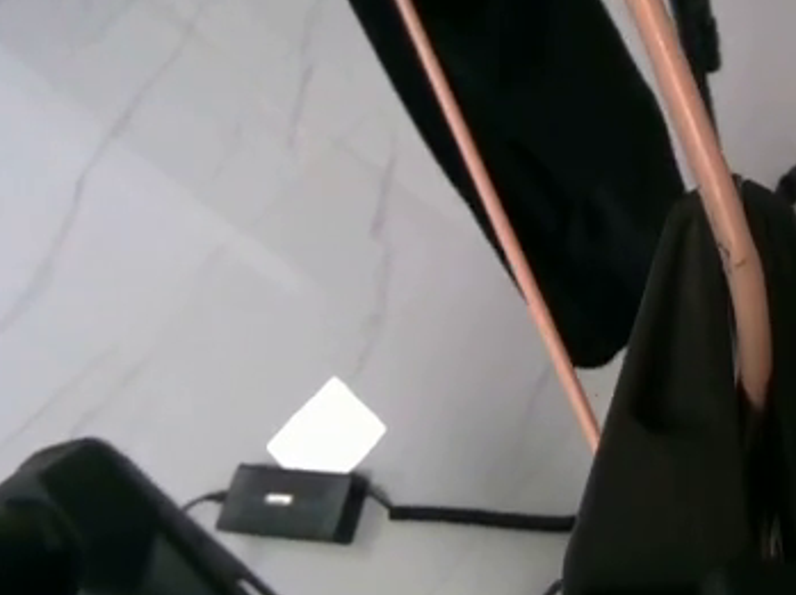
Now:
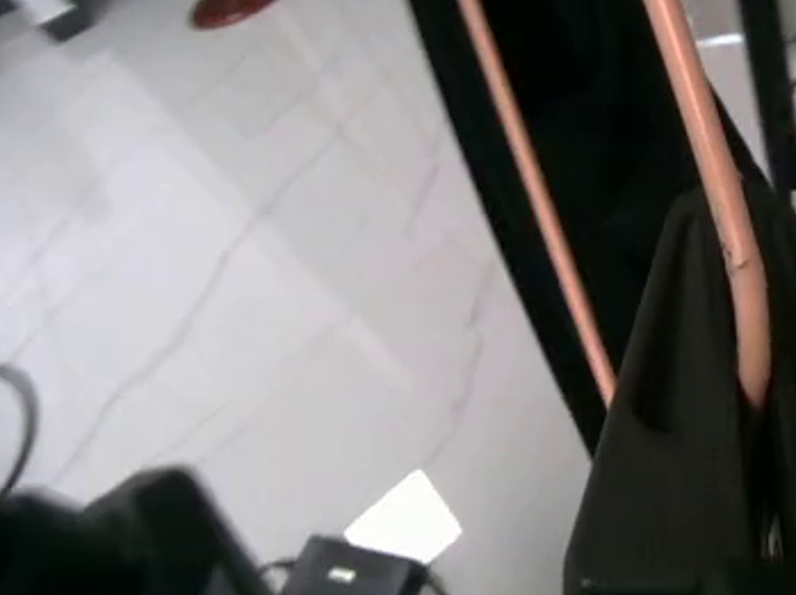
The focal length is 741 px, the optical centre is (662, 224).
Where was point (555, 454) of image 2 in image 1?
[486, 356]
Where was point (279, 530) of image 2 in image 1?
[200, 463]
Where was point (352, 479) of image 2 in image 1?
[271, 404]
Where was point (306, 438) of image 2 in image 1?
[213, 368]
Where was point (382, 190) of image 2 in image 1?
[251, 95]
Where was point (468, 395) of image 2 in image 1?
[383, 306]
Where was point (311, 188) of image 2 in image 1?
[168, 98]
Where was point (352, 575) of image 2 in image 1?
[289, 498]
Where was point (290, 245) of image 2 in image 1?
[155, 164]
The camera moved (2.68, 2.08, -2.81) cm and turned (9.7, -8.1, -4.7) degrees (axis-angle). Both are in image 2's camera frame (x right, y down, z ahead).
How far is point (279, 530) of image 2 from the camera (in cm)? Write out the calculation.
Same point in image 1: (200, 463)
Lens distortion: small
Corrected for the turn = (200, 463) rotated by (-9.7, 8.1, 4.7) degrees = (288, 550)
Shift in y = 550 - 530 = 20 px
Pixels from centre = 550 - 224 = 326 px
Depth = (focal length · move down - pixels from centre · move ahead) / shift = (741 · 2.08 - 326 · (-2.81)) / 20 = (1541.28 - (-916.06)) / 20 = 2457.34 / 20 = 122.9 cm
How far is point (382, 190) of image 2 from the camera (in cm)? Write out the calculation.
Same point in image 1: (251, 95)
Lens distortion: small
Corrected for the turn = (251, 95) rotated by (-9.7, 8.1, 4.7) degrees = (390, 199)
Shift in y = 199 - 190 = 9 px, too small to triangulate
Depth by eye ≈ 180.5 cm
